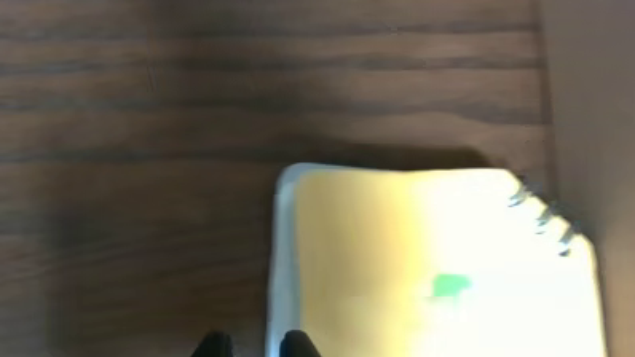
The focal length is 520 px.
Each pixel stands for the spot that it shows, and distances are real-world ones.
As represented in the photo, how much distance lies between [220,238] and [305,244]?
0.077 feet

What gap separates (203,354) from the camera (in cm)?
8.1

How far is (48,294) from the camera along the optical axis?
0.125 m

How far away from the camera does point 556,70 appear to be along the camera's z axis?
0.539 feet

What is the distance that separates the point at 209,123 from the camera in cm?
14.2

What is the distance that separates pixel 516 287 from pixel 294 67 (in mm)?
84

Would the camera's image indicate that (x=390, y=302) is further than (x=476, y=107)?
No

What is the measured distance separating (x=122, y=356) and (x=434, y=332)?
3.11 inches

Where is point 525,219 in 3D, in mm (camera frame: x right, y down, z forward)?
(56, 11, 148)

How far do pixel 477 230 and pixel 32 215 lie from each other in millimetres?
117

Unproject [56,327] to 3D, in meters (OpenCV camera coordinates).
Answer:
(-0.066, 0.038, 0.125)

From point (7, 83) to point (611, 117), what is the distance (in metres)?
0.159

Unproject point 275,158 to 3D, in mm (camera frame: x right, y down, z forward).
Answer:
(-12, -6, 145)

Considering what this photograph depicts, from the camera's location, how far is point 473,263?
0.139 metres

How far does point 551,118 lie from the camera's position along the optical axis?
167 millimetres

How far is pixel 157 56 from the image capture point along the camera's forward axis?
14.2 centimetres

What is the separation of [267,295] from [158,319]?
0.096 ft

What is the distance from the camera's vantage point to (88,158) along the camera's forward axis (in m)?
0.133

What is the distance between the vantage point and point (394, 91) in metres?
0.157

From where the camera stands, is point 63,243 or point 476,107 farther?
point 476,107
